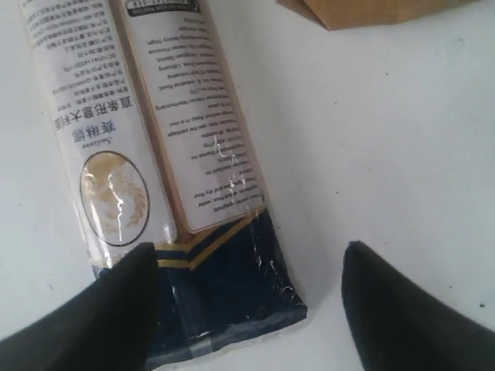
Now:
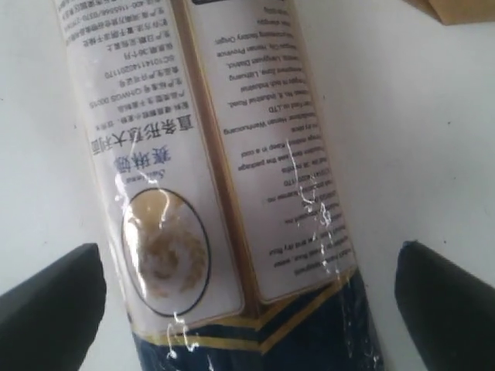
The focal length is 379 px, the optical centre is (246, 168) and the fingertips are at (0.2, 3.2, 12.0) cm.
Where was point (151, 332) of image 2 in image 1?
[105, 260]
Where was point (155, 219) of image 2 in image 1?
[105, 174]
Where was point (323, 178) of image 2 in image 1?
[235, 142]
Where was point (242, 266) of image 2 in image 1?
[174, 206]
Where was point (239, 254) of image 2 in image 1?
[171, 198]
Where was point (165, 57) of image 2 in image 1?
[109, 55]
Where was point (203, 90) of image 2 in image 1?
[138, 78]
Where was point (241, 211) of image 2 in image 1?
[171, 166]
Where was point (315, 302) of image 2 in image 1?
[231, 231]
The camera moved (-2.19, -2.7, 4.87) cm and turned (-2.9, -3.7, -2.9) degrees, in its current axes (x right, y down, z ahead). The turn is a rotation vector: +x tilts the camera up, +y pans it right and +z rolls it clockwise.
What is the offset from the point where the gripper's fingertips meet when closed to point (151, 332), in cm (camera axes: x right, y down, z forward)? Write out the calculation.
Match in image 1: (105, 260)
Lens distortion: small
Without the rotation = (105, 260) rotated by (2.9, 3.7, 2.9) degrees = (130, 232)
Disparity in y = 232 - 332 = -100 px
Pixels from centre = 232 - 168 = 64 px
Depth = (focal length · move down - pixels from centre · move ahead) / disparity = (379 · (-2.7) - 64 · 4.87) / (-100) = (-1023.3 - 311.68) / (-100) = -1334.98 / (-100) = 13.3 cm
Right of the camera = (x - centre x) · depth / focal length = (151 - 246) · 13.3 / 379 = -3.3 cm
Down from the camera = (y - centre y) · depth / focal length = (332 - 168) · 13.3 / 379 = 5.8 cm
Offset = (right, down, depth) - fingertips = (-3.3, 5.8, 13.3) - (0.2, 3.2, 12.0) = (-3.5, 2.6, 1.3) cm
Between the fingers? no
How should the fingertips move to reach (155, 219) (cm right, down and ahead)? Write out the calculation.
Match in image 1: (105, 174)
Lens distortion: small
Without the rotation = (105, 174) rotated by (2.9, 3.7, 2.9) degrees = (132, 149)
Disparity in y = 149 - 219 = -70 px
Pixels from centre = 149 - 168 = -19 px
Depth = (focal length · move down - pixels from centre · move ahead) / disparity = (379 · (-2.7) - (-19) · 4.87) / (-70) = (-1023.3 - (-92.53)) / (-70) = -930.77 / (-70) = 13.3 cm
Right of the camera = (x - centre x) · depth / focal length = (155 - 246) · 13.3 / 379 = -3.2 cm
Down from the camera = (y - centre y) · depth / focal length = (219 - 168) · 13.3 / 379 = 1.8 cm
Offset = (right, down, depth) - fingertips = (-3.2, 1.8, 13.3) - (0.2, 3.2, 12.0) = (-3.4, -1.4, 1.3) cm
Between the fingers? no
